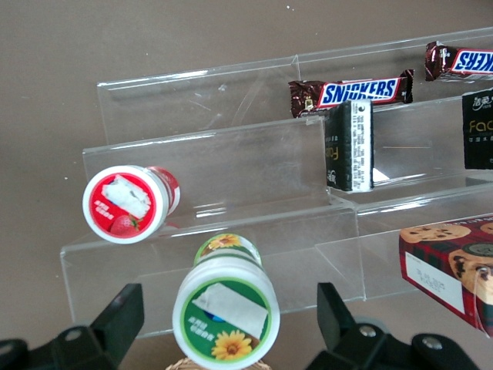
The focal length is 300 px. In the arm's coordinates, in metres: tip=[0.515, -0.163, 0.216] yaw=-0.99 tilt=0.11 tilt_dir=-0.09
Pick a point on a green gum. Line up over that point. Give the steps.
Green gum: at (226, 313)
Where the gripper would land: (231, 287)
Offset right in the image: about -0.002 m
Offset up in the image: about -0.009 m
Image right, in the arm's axes = (cos(yaw), sin(yaw)) = (cos(-0.99), sin(-0.99)) = (0.549, -0.836)
Image up, in the arm's axes = (-sin(yaw), cos(yaw)) = (0.836, 0.549)
Move = offset right * image right + offset up * image up = -0.002 * (0.549, -0.836) + (-0.009) * (0.836, 0.549) = (-0.009, -0.003) m
New position = tip + move = (0.515, -0.163) + (-0.009, -0.003) = (0.506, -0.166) m
Length of the move = sqrt((-0.009)^2 + (-0.003)^2) = 0.009 m
Lined up before the move (within 0.02 m)? 0.009 < 0.02, so yes
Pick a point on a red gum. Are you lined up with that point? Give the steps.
Red gum: at (129, 202)
Where the gripper would land: (231, 287)
Offset right in the image: about -0.068 m
Offset up in the image: about 0.042 m
Image right, in the arm's axes = (cos(yaw), sin(yaw)) = (cos(-0.99), sin(-0.99)) = (0.549, -0.836)
Image up, in the arm's axes = (-sin(yaw), cos(yaw)) = (0.836, 0.549)
Move = offset right * image right + offset up * image up = -0.068 * (0.549, -0.836) + 0.042 * (0.836, 0.549) = (-0.002, 0.080) m
New position = tip + move = (0.515, -0.163) + (-0.002, 0.080) = (0.513, -0.083) m
Length of the move = sqrt((-0.002)^2 + 0.080^2) = 0.080 m
Lined up (within 0.02 m)? 0.080 >= 0.02, so no
